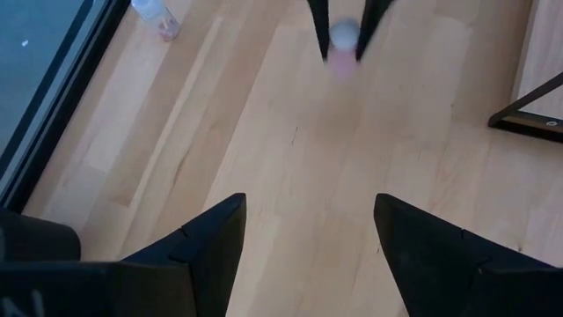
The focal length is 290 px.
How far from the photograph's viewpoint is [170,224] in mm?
341

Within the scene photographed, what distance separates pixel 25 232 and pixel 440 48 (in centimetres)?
49.9

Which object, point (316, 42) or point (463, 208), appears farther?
point (316, 42)

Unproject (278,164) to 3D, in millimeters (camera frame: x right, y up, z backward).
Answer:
(-7, -4, -338)

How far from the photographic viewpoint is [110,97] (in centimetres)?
40.1

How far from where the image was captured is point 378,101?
0.34 m

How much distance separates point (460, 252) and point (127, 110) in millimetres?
425

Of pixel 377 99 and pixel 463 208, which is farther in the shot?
pixel 377 99

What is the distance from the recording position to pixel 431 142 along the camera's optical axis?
0.32 metres

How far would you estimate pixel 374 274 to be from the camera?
29.3 centimetres

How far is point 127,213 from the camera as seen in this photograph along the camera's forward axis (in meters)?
0.35

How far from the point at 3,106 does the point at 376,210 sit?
0.58 meters

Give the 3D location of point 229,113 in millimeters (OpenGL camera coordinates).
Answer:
(-70, 61, -365)

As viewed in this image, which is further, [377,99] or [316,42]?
[316,42]

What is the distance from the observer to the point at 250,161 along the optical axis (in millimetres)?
344

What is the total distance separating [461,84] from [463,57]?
0.118 feet

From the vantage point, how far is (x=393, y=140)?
324 mm

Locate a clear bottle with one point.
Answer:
(157, 18)
